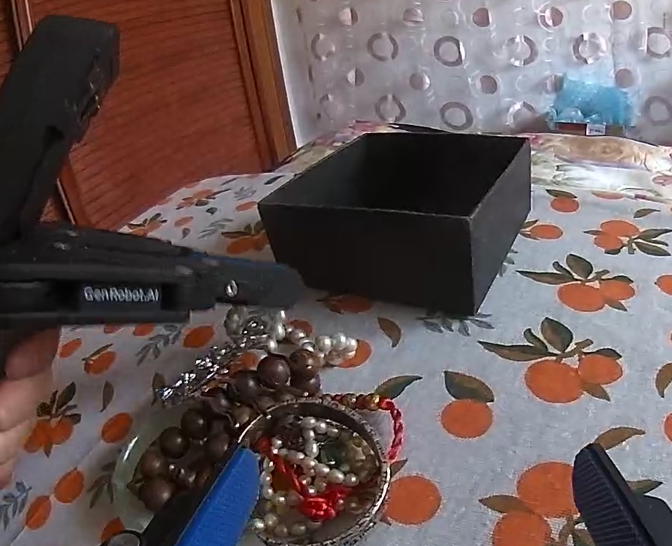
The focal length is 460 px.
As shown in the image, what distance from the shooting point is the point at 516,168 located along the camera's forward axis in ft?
0.814

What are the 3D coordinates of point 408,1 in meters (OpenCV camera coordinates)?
(0.275, -1.260, 1.860)

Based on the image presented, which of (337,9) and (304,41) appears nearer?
(337,9)

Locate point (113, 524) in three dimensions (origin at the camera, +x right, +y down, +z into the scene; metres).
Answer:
(-0.104, 0.105, 0.166)

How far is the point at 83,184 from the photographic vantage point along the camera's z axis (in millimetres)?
914

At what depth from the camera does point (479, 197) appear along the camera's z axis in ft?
1.006

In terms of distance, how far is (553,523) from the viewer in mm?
127

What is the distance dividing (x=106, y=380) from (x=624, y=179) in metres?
1.194

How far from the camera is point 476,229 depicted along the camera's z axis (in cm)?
20.5

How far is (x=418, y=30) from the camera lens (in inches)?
75.52

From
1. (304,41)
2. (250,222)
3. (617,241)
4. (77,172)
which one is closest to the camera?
(617,241)

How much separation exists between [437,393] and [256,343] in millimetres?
82

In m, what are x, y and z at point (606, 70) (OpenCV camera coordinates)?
(1.120, -0.931, 1.630)

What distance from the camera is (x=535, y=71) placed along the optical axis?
5.854 feet

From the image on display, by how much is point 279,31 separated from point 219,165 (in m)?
1.305

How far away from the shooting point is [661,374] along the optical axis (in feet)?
0.538

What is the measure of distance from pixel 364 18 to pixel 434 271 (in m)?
2.149

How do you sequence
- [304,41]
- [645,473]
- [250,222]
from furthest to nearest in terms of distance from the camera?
1. [304,41]
2. [250,222]
3. [645,473]

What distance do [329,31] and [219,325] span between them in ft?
7.223

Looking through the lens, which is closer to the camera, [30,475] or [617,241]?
[30,475]

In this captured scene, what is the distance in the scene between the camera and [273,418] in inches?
6.73

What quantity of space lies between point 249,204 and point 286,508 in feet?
1.068

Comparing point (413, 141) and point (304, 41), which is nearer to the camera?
point (413, 141)
